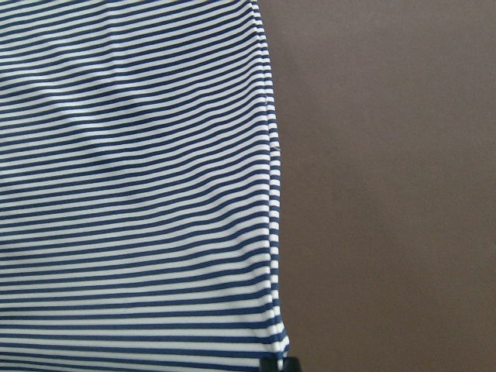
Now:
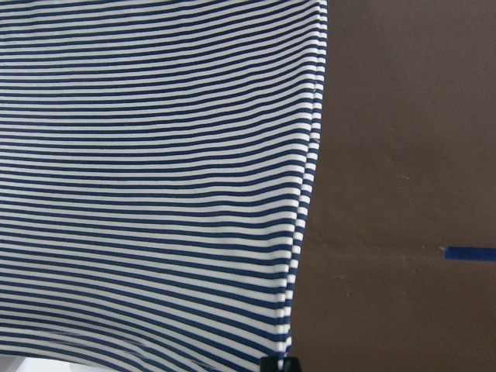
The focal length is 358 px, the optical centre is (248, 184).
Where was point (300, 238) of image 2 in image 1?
moved
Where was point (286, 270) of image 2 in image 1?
moved
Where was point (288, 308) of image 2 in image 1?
moved
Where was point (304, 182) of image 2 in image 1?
moved
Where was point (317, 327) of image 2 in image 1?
out of view
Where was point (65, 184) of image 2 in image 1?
out of view
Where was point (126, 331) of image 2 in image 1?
out of view
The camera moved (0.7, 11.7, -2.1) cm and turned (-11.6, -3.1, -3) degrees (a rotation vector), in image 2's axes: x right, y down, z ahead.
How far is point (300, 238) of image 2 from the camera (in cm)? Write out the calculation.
In image 1: it moved, so can't triangulate
Depth by eye ≈ 19.1 cm
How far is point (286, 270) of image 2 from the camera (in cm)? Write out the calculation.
In image 1: it moved, so can't triangulate
Depth by eye ≈ 18.3 cm
